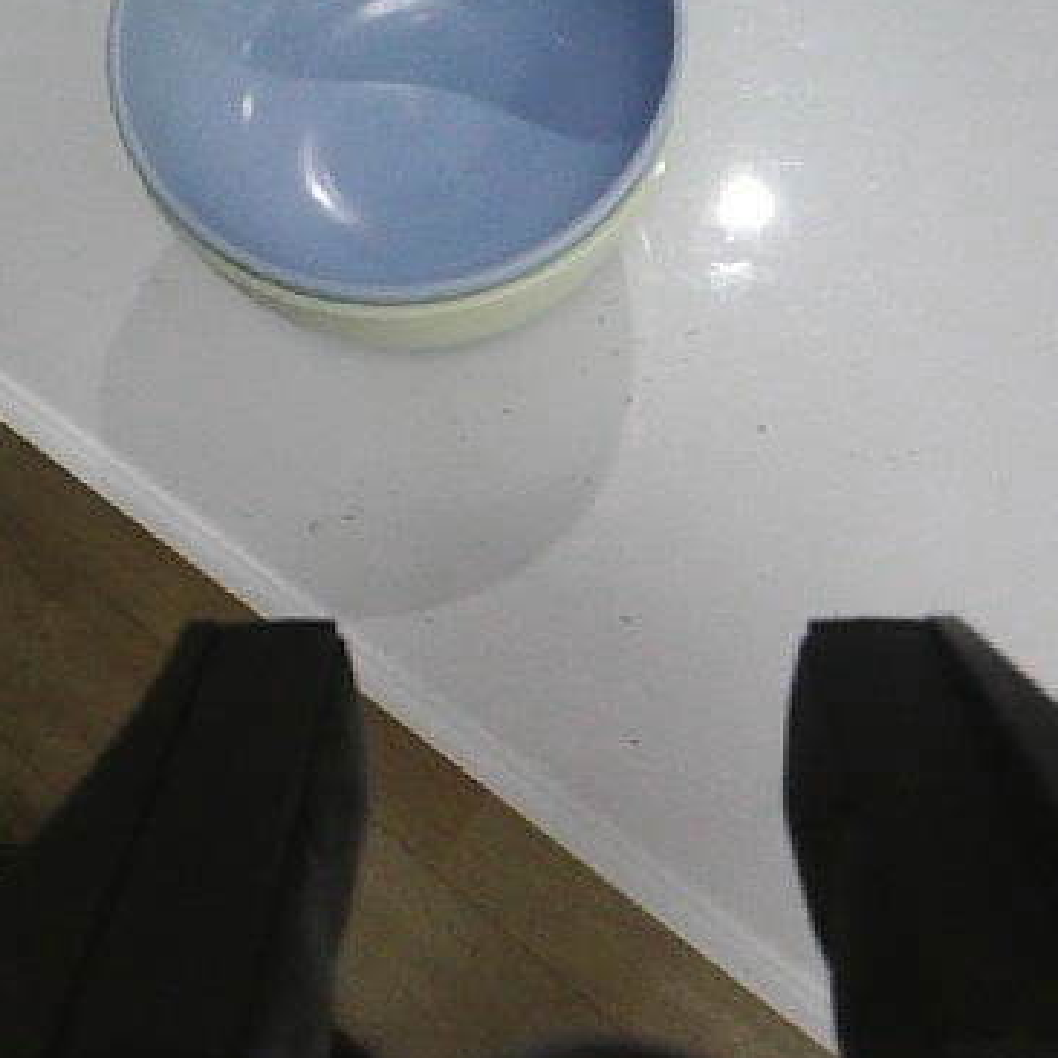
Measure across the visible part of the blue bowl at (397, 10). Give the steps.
Physical span: about 13.4 cm
Edges: (111, 47), (674, 47)
Span in the image = 674 - 111 = 563 px
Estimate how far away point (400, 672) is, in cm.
34.1
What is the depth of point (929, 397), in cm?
37.2
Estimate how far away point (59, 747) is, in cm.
109.5
